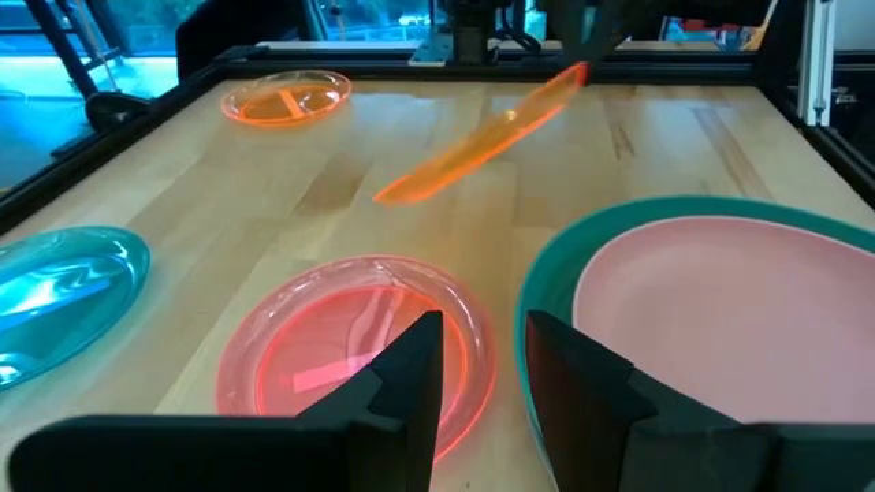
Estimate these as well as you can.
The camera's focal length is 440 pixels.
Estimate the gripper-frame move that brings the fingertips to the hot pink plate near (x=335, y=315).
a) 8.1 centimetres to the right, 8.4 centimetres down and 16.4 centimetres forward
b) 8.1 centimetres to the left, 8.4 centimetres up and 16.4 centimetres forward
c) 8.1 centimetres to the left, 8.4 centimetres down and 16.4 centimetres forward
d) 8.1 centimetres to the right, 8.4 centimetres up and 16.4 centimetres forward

c

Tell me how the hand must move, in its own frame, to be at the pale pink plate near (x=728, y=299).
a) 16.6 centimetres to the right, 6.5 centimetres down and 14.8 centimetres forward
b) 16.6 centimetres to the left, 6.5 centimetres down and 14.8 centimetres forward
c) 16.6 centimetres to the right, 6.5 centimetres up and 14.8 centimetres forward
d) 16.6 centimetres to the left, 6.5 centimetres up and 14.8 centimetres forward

a

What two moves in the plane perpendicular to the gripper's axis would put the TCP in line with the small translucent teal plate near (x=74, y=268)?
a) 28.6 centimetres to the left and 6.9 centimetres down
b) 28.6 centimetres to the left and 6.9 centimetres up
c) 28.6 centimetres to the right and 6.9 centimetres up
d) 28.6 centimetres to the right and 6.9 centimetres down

a

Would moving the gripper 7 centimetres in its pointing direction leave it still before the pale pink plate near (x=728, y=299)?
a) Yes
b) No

a

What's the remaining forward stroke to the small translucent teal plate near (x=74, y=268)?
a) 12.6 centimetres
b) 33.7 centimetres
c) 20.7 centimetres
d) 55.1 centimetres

c

